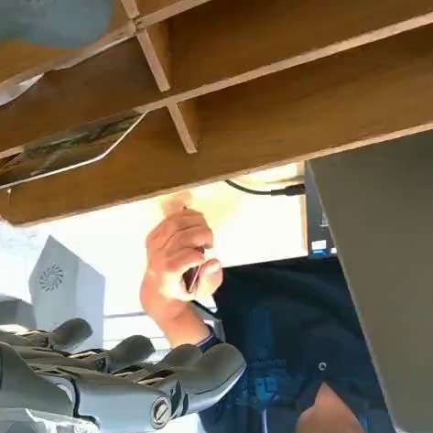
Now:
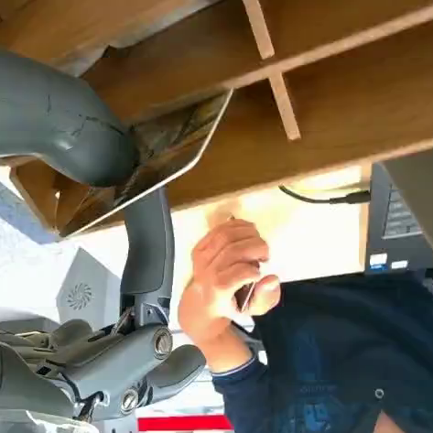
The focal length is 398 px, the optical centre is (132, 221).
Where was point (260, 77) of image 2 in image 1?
[160, 106]
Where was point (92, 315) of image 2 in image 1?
[63, 296]
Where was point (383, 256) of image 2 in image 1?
[322, 242]
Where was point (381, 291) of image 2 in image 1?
[329, 274]
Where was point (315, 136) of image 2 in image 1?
[209, 151]
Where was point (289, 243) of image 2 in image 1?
[240, 230]
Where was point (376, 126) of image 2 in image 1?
[252, 146]
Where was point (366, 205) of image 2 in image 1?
[303, 197]
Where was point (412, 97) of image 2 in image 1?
[279, 124]
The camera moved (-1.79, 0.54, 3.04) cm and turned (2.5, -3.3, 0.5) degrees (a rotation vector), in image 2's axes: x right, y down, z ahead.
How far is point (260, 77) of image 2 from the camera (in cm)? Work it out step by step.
Same point in image 1: (160, 106)
Lens distortion: small
With the camera's turn undone = (160, 106) rotated by (-2.5, 3.3, -0.5) degrees = (182, 124)
Shift in x = 182 - 260 = -78 px
Pixels from centre = 182 - 132 = 50 px
Depth = (focal length * move right - pixels from centre * move ahead) / shift = (398 * (-1.79) - 50 * 3.04) / (-78) = (-712.42 - 152) / (-78) = -864.42 / (-78) = 11.1 cm
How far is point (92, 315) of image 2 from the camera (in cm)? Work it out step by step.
Same point in image 1: (63, 296)
Lens distortion: small
With the camera's turn undone = (63, 296) rotated by (-2.5, 3.3, -0.5) degrees = (87, 314)
Shift in x = 87 - 92 = -5 px, too small to triangulate
Estimated depth ≈ 127.6 cm
